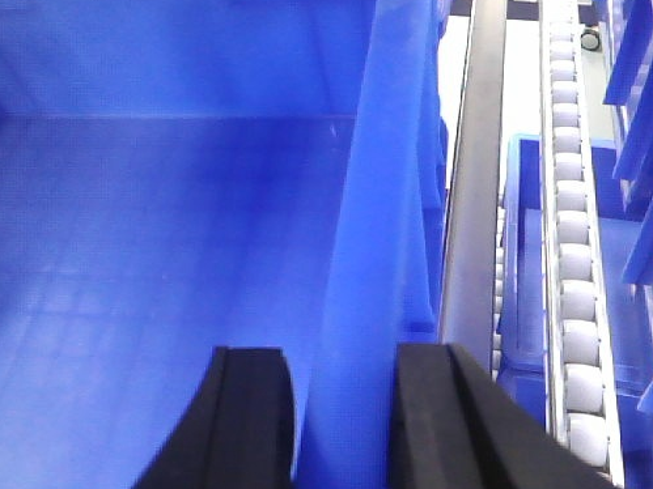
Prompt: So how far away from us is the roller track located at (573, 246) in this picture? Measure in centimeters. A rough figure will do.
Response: About 51 cm from the camera.

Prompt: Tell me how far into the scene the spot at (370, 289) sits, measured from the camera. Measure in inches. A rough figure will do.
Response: About 5 in from the camera.

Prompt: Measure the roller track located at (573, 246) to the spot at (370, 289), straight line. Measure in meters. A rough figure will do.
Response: Somewhere around 0.41 m.

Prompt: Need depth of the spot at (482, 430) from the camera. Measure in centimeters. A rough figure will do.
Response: Roughly 9 cm from the viewpoint.

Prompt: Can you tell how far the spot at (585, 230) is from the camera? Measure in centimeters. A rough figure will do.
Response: That's 52 cm.

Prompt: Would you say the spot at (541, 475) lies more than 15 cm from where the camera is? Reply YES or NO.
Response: NO.

